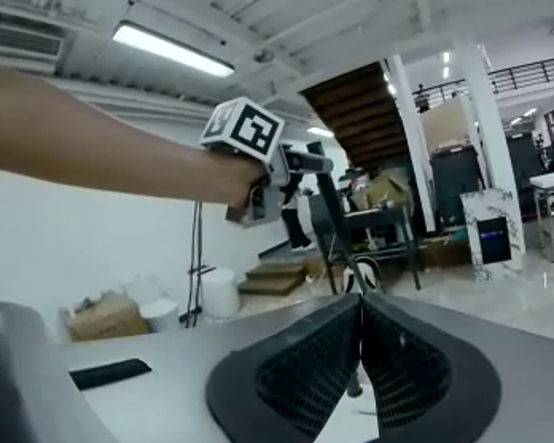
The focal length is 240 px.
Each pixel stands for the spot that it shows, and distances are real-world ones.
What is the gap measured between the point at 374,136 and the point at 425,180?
1723mm

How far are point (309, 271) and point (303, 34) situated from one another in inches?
119.13

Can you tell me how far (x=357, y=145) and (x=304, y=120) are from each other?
1175mm

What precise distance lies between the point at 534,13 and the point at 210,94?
4445 mm

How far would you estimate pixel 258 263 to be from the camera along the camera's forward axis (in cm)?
427.3

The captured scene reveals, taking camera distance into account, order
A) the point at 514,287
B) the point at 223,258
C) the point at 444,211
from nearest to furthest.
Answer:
the point at 514,287, the point at 444,211, the point at 223,258

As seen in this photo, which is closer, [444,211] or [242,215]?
[242,215]

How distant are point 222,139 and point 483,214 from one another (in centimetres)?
225.1

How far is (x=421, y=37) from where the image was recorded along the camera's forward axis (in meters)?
1.862

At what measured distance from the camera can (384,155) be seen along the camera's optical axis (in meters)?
4.142

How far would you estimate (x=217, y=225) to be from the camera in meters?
3.778

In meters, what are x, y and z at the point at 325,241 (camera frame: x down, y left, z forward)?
(0.263, -0.602, 3.061)

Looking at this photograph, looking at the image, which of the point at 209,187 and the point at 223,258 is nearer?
the point at 209,187

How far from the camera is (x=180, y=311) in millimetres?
3137

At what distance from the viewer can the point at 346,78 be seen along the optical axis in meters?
3.057

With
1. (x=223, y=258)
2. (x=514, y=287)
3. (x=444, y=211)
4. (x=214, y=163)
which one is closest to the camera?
(x=214, y=163)

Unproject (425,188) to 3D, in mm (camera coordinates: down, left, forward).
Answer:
(-358, -1755, 2482)

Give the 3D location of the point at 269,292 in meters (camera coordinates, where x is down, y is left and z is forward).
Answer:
(0.919, 0.115, 3.242)

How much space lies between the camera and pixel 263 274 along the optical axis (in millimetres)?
3628

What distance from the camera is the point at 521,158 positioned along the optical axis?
1697mm

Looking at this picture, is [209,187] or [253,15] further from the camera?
[253,15]

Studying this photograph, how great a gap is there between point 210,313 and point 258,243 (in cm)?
155.9

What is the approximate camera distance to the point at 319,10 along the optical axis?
5.932 feet
